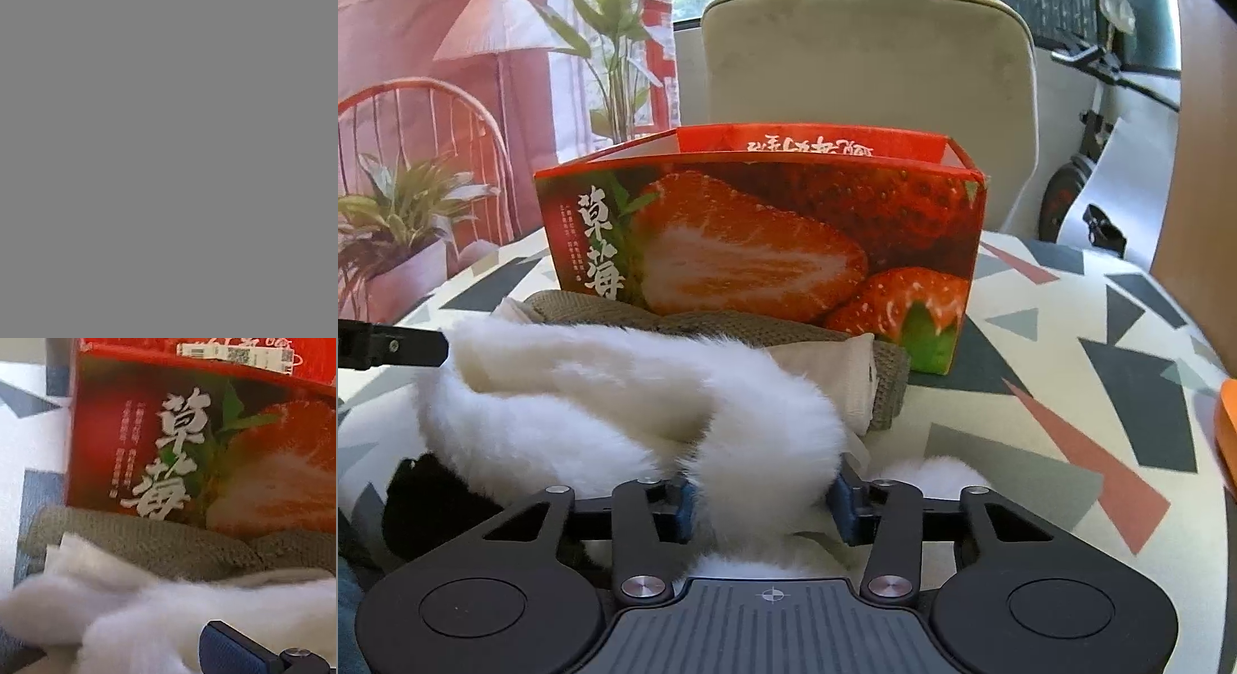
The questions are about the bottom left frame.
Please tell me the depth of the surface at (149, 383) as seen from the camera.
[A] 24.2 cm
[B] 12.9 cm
A
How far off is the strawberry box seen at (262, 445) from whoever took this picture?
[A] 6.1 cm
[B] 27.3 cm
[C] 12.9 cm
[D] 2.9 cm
B
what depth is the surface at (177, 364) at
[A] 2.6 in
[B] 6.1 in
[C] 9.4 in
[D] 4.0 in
C
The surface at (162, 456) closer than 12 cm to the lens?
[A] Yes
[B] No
B
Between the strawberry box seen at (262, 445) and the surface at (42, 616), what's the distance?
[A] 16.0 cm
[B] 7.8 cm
A
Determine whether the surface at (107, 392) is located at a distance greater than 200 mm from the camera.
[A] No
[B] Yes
B
